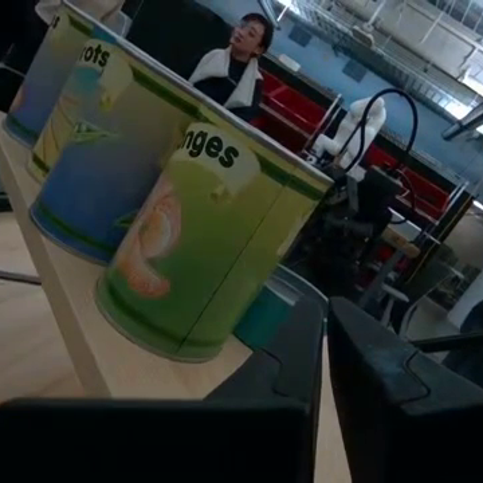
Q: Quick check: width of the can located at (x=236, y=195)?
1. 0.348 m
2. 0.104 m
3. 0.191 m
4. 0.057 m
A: 4.
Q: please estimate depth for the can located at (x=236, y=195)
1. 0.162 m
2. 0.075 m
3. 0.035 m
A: 1.
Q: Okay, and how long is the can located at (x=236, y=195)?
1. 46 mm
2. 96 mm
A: 2.
